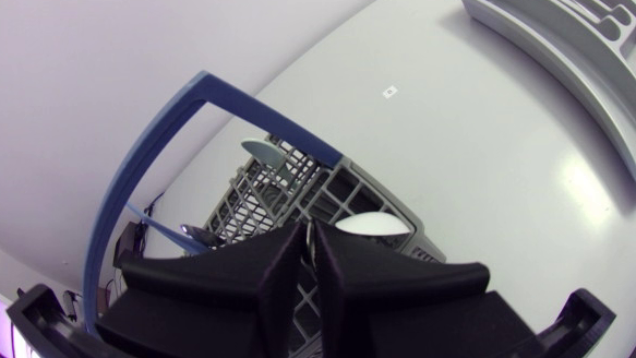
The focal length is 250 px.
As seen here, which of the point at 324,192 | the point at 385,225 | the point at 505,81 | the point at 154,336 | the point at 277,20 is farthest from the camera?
the point at 277,20

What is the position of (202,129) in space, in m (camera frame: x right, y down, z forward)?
(-0.297, -0.124, 0.578)

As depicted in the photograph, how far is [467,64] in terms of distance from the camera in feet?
0.778

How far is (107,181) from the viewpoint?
0.601 m

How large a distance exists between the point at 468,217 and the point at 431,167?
64 mm

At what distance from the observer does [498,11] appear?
0.169 meters

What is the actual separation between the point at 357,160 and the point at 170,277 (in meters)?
0.264

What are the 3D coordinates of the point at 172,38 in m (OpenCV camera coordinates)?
(-0.300, -0.285, 0.386)

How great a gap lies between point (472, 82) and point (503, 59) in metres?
0.057

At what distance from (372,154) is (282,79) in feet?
1.027

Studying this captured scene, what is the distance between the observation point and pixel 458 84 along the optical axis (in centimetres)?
23.7

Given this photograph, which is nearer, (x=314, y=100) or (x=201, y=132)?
(x=314, y=100)

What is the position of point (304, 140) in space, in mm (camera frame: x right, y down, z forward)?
(-6, -19, 121)

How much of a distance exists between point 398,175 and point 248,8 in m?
0.424

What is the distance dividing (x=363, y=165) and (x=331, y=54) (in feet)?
0.857

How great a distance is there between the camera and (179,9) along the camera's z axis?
13.54 inches

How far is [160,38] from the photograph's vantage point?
1.232 feet

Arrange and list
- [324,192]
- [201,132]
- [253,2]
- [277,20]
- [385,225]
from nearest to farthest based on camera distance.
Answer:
[385,225] → [324,192] → [253,2] → [277,20] → [201,132]

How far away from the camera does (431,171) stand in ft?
0.738

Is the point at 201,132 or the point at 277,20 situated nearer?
the point at 277,20

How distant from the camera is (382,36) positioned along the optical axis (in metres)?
0.353

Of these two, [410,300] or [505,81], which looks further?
[505,81]

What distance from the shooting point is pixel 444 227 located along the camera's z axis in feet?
0.645
